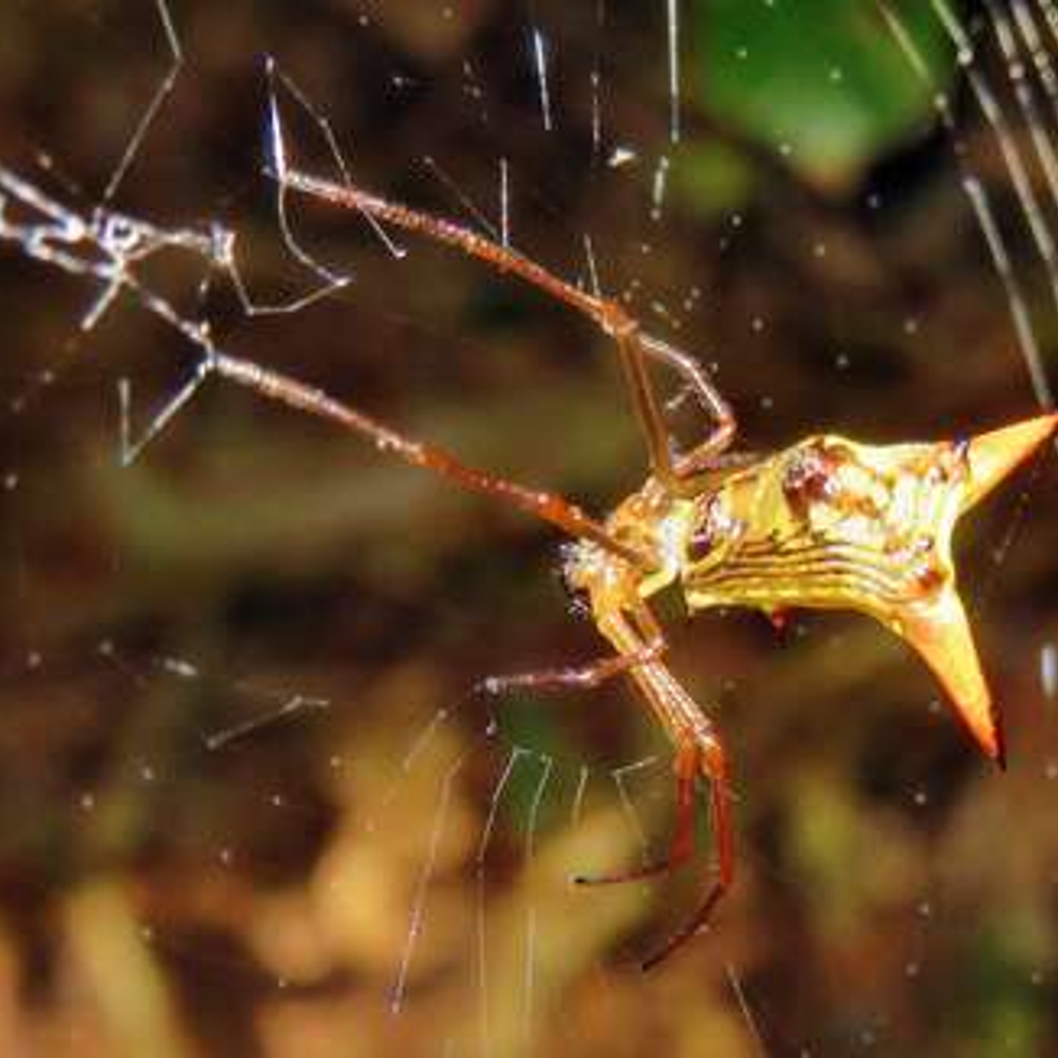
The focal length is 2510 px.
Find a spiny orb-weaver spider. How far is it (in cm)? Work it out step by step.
Position in the image: (712, 533)
Endpoints: (212, 352), (997, 722)
Size in pixels = sqrt((997 - 212)**2 + (722 - 352)**2) = 868 px
Physical size ~ 1.7 cm
Distance from the camera = focal length * physical size / size in pixels = 2510 * 1.7 / 868 = 4.9 cm
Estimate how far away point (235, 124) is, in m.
0.06
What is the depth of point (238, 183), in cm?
5.9
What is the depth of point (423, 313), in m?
0.07
